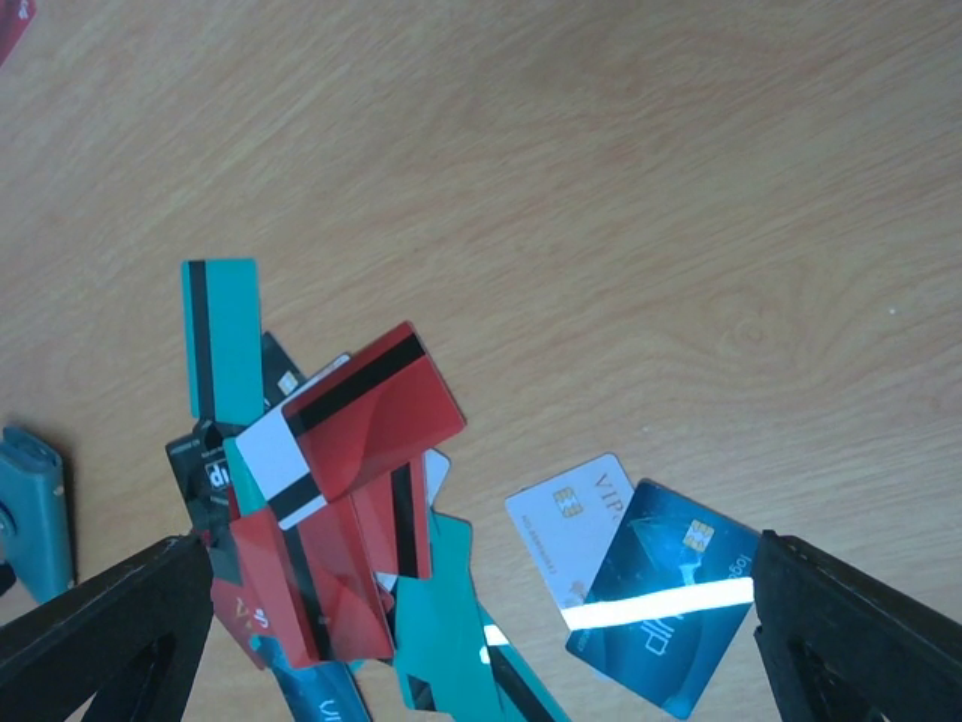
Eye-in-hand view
| the white card at <565, 518> left/right of gripper | Right |
| distance from fingertips to the red card at <385, 406> | 7 inches |
| jaw tips to the white card at <565, 518> forward along the tool axis | 5 inches |
